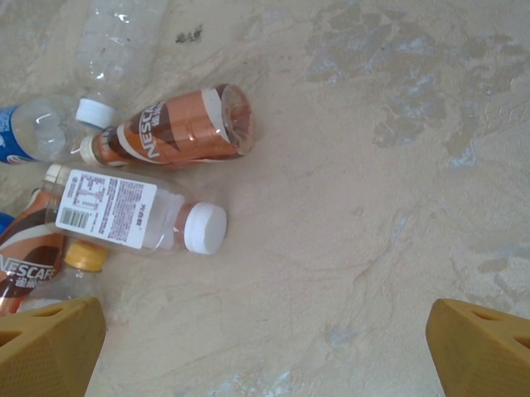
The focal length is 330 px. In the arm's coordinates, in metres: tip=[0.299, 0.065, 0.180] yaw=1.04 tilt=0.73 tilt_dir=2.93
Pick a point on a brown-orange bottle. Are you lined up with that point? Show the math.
Brown-orange bottle: at (203, 126)
Where the gripper would land, going straight down: (326, 286)
Gap right in the picture ≈ -0.077 m
Gap up in the picture ≈ 0.113 m
Picture right, in the arm's axes = (cos(yaw), sin(yaw)) = (cos(1.04), sin(1.04)) = (0.506, 0.862)
Picture up, in the arm's axes = (-sin(yaw), cos(yaw)) = (-0.862, 0.506)
Move = gap right × picture right + gap up × picture up = -0.077 × (0.506, 0.862) + 0.113 × (-0.862, 0.506) = (-0.136, -0.009) m
New position = tip + move = (0.299, 0.065) + (-0.136, -0.009) = (0.163, 0.056) m
Distance to move = √((-0.136)² + (-0.009)²) = 0.136 m
Lined up (within 0.02 m)? 0.136 ≥ 0.02, so no
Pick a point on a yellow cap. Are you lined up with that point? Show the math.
Yellow cap: at (87, 256)
Where the gripper would land, going straight down: (326, 286)
Gap right in the picture ≈ -0.190 m
Gap up in the picture ≈ 0.022 m
Picture right, in the arm's axes = (cos(yaw), sin(yaw)) = (cos(1.04), sin(1.04)) = (0.506, 0.862)
Picture up, in the arm's axes = (-sin(yaw), cos(yaw)) = (-0.862, 0.506)
Move = gap right × picture right + gap up × picture up = -0.190 × (0.506, 0.862) + 0.022 × (-0.862, 0.506) = (-0.115, -0.153) m
New position = tip + move = (0.299, 0.065) + (-0.115, -0.153) = (0.184, -0.088) m
Distance to move = √((-0.115)² + (-0.153)²) = 0.191 m
Lined up (within 0.02 m)? 0.191 ≥ 0.02, so no
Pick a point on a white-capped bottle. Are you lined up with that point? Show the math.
White-capped bottle: at (113, 208)
Where the gripper would land, going straight down: (326, 286)
Gap right in the picture ≈ -0.167 m
Gap up in the picture ≈ 0.061 m
Picture right, in the arm's axes = (cos(yaw), sin(yaw)) = (cos(1.04), sin(1.04)) = (0.506, 0.862)
Picture up, in the arm's axes = (-sin(yaw), cos(yaw)) = (-0.862, 0.506)
Move = gap right × picture right + gap up × picture up = -0.167 × (0.506, 0.862) + 0.061 × (-0.862, 0.506) = (-0.137, -0.113) m
New position = tip + move = (0.299, 0.065) + (-0.137, -0.113) = (0.162, -0.048) m
Distance to move = √((-0.137)² + (-0.113)²) = 0.178 m
Lined up (within 0.02 m)? 0.178 ≥ 0.02, so no
